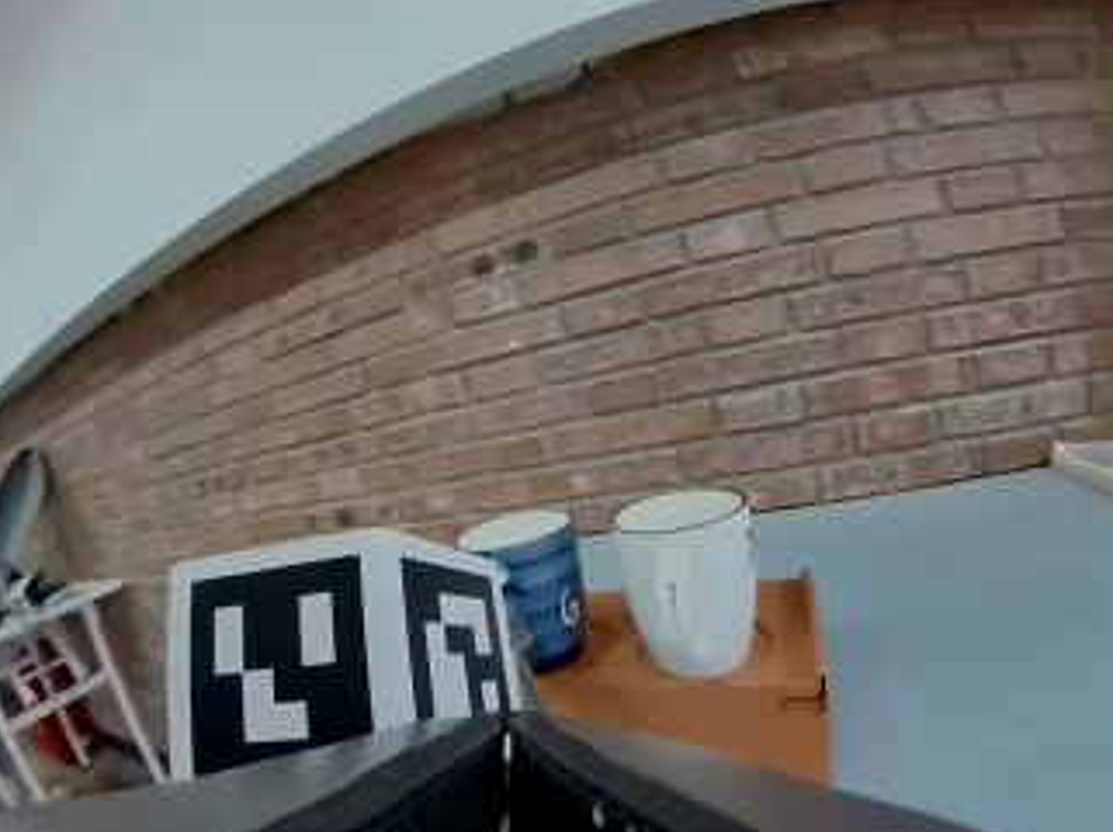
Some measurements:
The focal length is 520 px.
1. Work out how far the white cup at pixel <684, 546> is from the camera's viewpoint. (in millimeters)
Around 251 mm
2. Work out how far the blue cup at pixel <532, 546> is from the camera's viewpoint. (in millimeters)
Around 304 mm
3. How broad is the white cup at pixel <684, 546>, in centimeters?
Around 6.8 cm
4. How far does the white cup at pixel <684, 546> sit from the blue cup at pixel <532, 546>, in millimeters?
Around 90 mm
